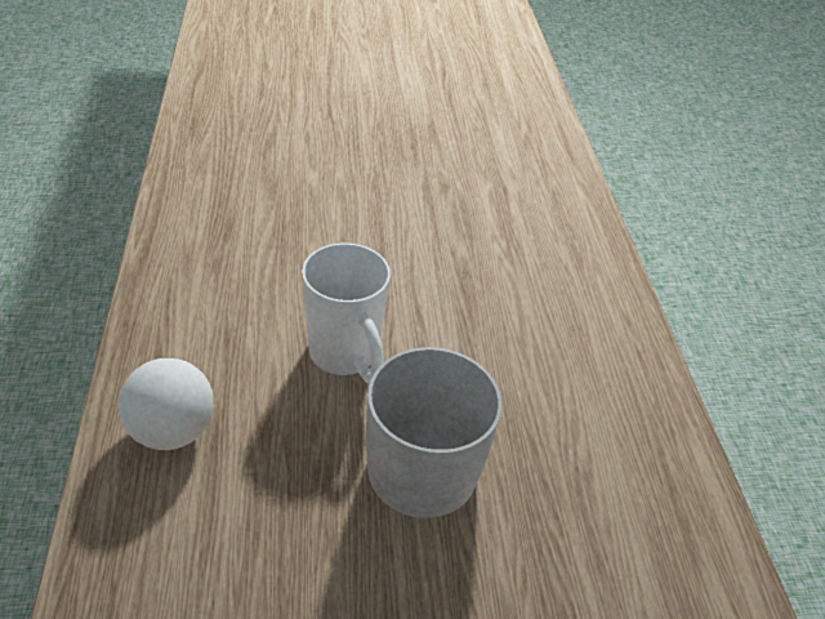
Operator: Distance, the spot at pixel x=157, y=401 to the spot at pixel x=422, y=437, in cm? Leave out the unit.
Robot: 21.1
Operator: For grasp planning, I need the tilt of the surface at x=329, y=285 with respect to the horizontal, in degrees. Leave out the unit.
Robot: 87
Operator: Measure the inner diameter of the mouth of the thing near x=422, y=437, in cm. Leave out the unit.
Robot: 9.2
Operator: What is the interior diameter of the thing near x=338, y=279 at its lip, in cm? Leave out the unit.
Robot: 6.9
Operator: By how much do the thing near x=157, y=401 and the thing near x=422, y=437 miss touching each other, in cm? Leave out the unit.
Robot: 12.2
